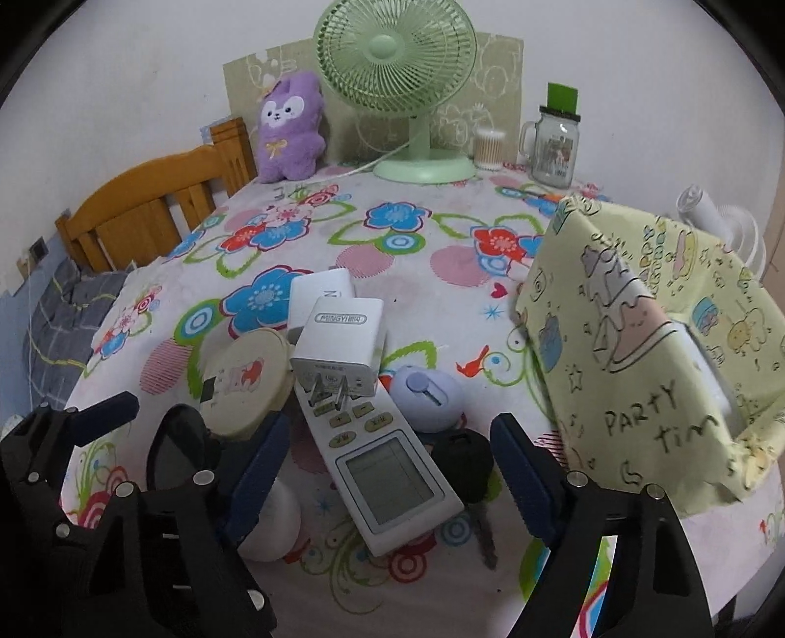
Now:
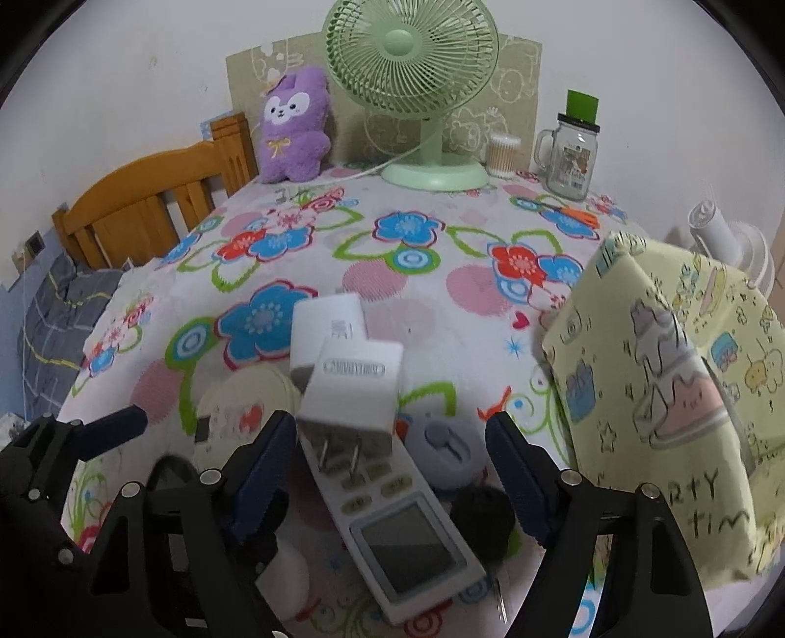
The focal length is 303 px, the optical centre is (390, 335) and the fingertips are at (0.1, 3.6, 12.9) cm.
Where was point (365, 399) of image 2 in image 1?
[349, 342]
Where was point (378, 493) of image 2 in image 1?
[362, 429]
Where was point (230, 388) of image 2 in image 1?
[234, 352]
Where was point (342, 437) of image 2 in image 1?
[329, 376]
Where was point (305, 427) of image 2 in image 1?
[299, 372]
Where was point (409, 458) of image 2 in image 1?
[391, 401]
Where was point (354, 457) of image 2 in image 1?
[339, 394]
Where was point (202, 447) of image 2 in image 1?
[208, 404]
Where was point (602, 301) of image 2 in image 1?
[559, 255]
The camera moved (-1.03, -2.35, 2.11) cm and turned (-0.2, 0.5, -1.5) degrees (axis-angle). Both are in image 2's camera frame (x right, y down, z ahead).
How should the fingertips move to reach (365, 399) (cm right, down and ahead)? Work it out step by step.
In image 1: (349, 342)
Lens distortion: small
Without the rotation = (349, 342) rotated by (0.2, -0.5, 1.5) degrees = (346, 340)
Disparity in y = 340 - 399 = -59 px
Pixels from centre = 340 - 335 = 5 px
Depth = (focal length · move down - pixels from centre · move ahead) / disparity = (303 · (-2.35) - 5 · 2.11) / (-59) = (-712.05 - 10.55) / (-59) = -722.6 / (-59) = 12.2 cm
Right of the camera = (x - centre x) · depth / focal length = (365 - 390) · 12.2 / 303 = -1.0 cm
Down from the camera = (y - centre y) · depth / focal length = (399 - 335) · 12.2 / 303 = 2.6 cm
From the fingertips = (right, down, depth) - fingertips = (-1.0, 2.6, 12.2) - (0.1, 3.6, 12.9) = (-1.1, -1.0, -0.7) cm
Between the fingers? maybe
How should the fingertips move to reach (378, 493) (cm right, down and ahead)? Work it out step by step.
In image 1: (362, 429)
Lens distortion: too large to triangulate
Depth ≈ 11.6 cm
Right of the camera ≈ -0.5 cm
Down from the camera ≈ 6.7 cm
From the fingertips = (right, down, depth) - fingertips = (-0.5, 6.7, 11.6) - (0.1, 3.6, 12.9) = (-0.6, 3.1, -1.3) cm
Between the fingers? no
